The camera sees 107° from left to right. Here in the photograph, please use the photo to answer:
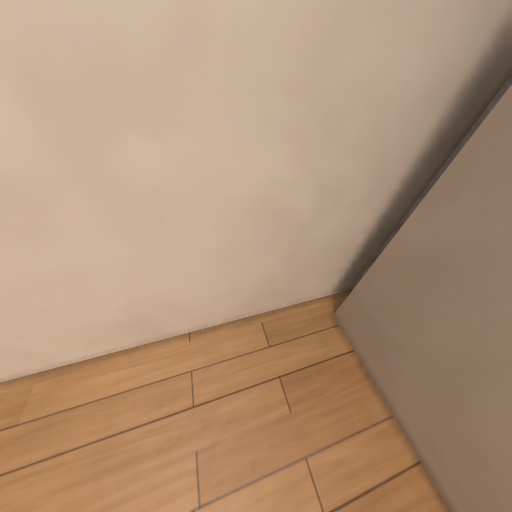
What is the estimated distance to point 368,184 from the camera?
585 mm

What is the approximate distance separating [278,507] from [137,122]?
43.58 inches

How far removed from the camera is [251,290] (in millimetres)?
839

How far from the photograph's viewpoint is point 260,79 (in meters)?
0.33

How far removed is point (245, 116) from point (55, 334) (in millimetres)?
936

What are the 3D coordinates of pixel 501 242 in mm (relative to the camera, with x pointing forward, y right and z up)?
(394, 516, 28)

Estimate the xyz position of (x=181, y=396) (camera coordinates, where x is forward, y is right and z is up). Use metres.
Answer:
(0.780, -0.310, -0.584)

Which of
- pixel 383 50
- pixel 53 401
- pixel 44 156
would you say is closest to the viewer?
pixel 44 156

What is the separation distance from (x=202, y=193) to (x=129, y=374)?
0.88 m

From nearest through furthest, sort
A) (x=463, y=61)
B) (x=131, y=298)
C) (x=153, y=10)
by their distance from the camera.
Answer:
(x=153, y=10)
(x=463, y=61)
(x=131, y=298)

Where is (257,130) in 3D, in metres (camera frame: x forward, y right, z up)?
(0.388, 0.003, 0.260)

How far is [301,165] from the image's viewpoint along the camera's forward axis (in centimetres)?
47.3

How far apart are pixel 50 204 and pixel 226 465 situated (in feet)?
3.06

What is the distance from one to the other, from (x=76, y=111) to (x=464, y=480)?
1.28m

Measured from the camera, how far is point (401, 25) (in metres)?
0.34

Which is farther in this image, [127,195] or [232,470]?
[232,470]

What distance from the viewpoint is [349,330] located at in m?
0.94

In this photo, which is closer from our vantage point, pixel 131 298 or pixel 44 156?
pixel 44 156

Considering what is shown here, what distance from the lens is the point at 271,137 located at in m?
0.41

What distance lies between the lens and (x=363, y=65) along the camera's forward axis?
0.36 metres

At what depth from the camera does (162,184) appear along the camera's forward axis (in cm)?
41.0

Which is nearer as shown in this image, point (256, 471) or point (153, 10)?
point (153, 10)

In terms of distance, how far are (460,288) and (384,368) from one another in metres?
0.47
